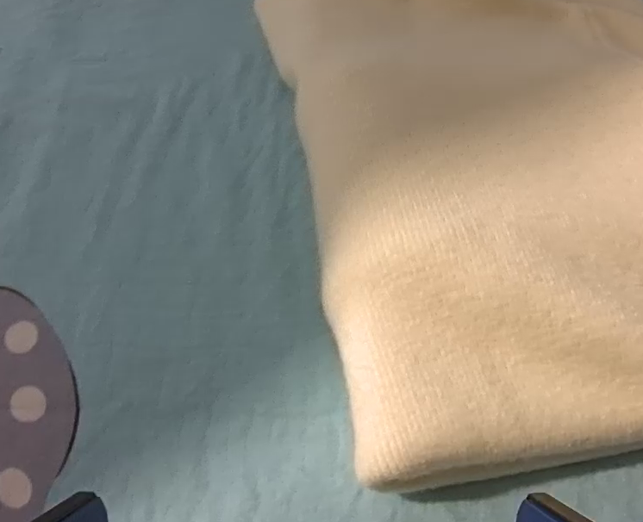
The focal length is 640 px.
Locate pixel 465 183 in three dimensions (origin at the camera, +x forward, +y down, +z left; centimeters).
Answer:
(20.2, -2.5, -4.6)

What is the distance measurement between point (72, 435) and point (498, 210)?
0.161m

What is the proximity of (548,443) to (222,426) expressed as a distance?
0.344 ft

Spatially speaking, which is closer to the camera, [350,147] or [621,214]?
[621,214]

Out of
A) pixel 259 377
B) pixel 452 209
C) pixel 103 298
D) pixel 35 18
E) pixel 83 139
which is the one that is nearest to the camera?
pixel 452 209

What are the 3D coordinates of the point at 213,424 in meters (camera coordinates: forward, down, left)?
(0.209, 0.054, 0.036)

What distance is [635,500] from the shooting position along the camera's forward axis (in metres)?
0.181

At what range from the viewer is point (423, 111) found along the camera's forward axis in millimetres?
225

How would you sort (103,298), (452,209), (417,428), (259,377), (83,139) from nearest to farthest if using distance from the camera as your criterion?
(417,428)
(452,209)
(259,377)
(103,298)
(83,139)

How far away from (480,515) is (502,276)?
2.89 inches

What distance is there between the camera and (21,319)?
24.0 cm

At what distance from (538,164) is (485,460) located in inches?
3.95

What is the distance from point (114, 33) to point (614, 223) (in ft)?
0.978

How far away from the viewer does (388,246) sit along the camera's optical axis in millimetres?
193

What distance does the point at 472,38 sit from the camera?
27.7cm

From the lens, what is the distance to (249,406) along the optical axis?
21.2 centimetres

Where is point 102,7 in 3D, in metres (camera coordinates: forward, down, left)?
(0.378, -0.167, 0.138)

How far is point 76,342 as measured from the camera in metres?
0.232

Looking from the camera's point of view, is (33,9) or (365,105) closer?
(365,105)

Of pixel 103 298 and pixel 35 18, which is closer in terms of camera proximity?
pixel 103 298

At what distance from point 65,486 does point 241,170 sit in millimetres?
149

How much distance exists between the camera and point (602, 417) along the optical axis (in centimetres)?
17.3

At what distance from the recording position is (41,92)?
1.078 feet
